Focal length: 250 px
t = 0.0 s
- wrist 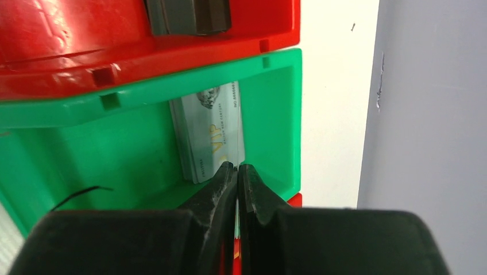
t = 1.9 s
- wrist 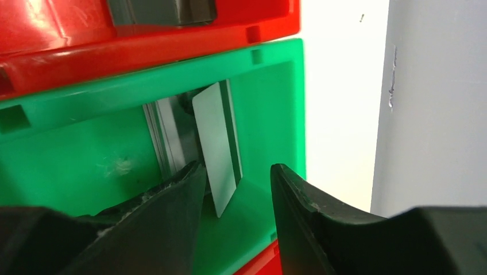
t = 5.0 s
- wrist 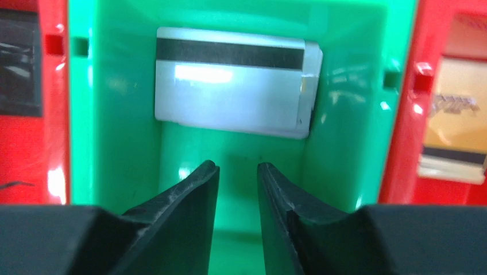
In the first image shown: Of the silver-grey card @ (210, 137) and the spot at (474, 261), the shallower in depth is the silver-grey card @ (210, 137).
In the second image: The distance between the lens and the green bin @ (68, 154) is 14 cm.
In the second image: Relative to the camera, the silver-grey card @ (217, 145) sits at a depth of 17 cm.
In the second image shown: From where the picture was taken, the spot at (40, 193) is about 14 cm away.
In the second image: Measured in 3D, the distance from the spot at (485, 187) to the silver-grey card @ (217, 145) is 41 cm.
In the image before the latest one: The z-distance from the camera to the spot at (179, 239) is 9 cm.
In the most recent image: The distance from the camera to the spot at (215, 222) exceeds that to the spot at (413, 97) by 9 cm.
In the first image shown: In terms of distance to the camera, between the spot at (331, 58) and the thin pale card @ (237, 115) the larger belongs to the spot at (331, 58).
